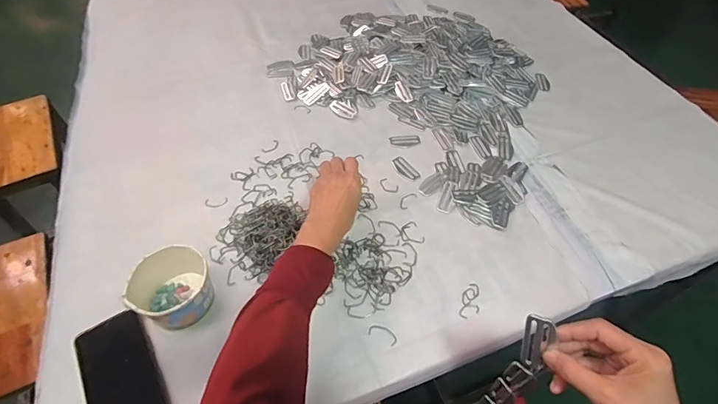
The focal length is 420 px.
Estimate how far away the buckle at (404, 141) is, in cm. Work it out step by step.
Edges: (389, 140), (420, 140)
True size ≈ 6.2 cm
Size in the image = 420 - 389 = 31 px
Depth = focal length × true size / size in the image = 420 × 6.2 / 31 = 84.0 cm
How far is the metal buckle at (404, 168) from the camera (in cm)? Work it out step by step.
Edges: (393, 158), (417, 180)
True size ≈ 5.8 cm
Size in the image = √((417 - 393)² + (180 - 158)²) = 33 px
Depth = focal length × true size / size in the image = 420 × 5.8 / 33 = 73.8 cm
